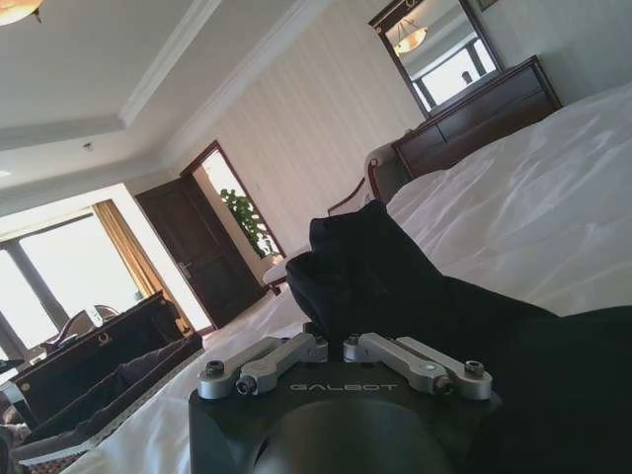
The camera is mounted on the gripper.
State how much farther from the camera the spot at pixel <251, 276> is than the spot at pixel <252, 163>.
(a) 0.79 metres (b) 0.37 metres
Answer: a
State how much farther from the camera the spot at pixel <253, 185> is than the spot at pixel <298, 50>.
(a) 1.54 metres (b) 2.51 metres (c) 0.95 metres
Answer: c
how far away is the spot at pixel <96, 293> from the spot at pixel <85, 237>
(a) 0.40 metres (b) 0.20 metres (c) 0.77 metres
Answer: c
Using depth, how far is the spot at pixel <251, 276> from the spot at pixel <298, 50>?
(a) 4.35 metres (b) 2.97 metres
Answer: b
what is distance of the spot at pixel <85, 237> to the camera
(a) 9.01 metres (b) 4.98 metres (c) 16.30 metres
Answer: b
What's the camera depth reading for the spot at pixel <96, 293>?
(a) 4.79 metres (b) 8.11 metres (c) 23.25 metres (d) 13.73 metres
Answer: a
Please tell me the depth of the spot at pixel <233, 251> as seen from the camera.
(a) 1.65 metres (b) 3.61 metres (c) 5.35 metres (d) 2.44 metres
Answer: c
Estimate the distance that separates the spot at pixel <252, 163> and the spot at pixel <233, 251>.
(a) 2.56 metres (b) 0.71 metres (c) 1.34 metres
Answer: c
